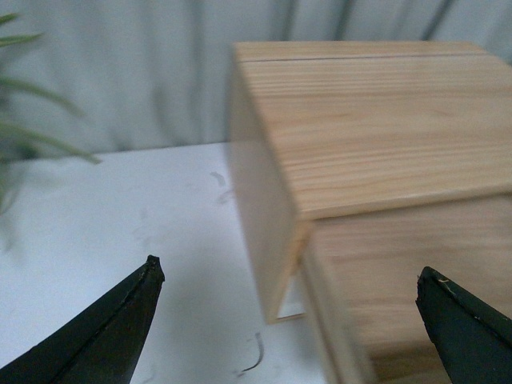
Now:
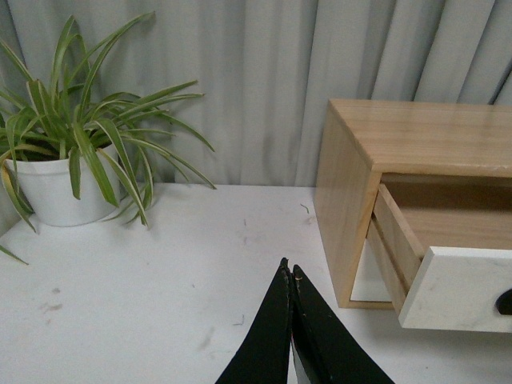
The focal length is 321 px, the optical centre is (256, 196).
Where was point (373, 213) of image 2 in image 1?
[299, 257]
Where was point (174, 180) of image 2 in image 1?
[39, 154]
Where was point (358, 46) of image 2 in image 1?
out of view
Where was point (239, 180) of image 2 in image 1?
[130, 144]
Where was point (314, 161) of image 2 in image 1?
[222, 115]
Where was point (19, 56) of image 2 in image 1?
out of view
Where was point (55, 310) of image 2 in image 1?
out of view
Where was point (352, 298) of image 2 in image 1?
[279, 316]
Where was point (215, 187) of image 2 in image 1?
[99, 160]
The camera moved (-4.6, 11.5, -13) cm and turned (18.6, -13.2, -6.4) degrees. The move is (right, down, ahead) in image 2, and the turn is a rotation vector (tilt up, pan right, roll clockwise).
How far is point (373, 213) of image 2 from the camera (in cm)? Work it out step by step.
Same point in image 1: (299, 257)
Lens distortion: small
Corrected for the turn = (299, 257) rotated by (-18.6, 13.2, 6.4) degrees = (375, 395)
Disparity in y = 395 - 213 = 182 px
Pixels from centre = 395 - 196 = 199 px
Depth = (focal length * move down - pixels from centre * move ahead) / disparity = (321 * 11.5 - 199 * (-13)) / 182 = (3691.5 - (-2587)) / 182 = 6278.5 / 182 = 34.5 cm
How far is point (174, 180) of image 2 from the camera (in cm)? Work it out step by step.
Same point in image 1: (39, 154)
Lens distortion: small
Corrected for the turn = (39, 154) rotated by (-18.6, 13.2, 6.4) degrees = (134, 241)
Disparity in y = 241 - 180 = 61 px
Pixels from centre = 241 - 196 = 45 px
Depth = (focal length * move down - pixels from centre * move ahead) / disparity = (321 * 11.5 - 45 * (-13)) / 61 = (3691.5 - (-585)) / 61 = 4276.5 / 61 = 70.1 cm
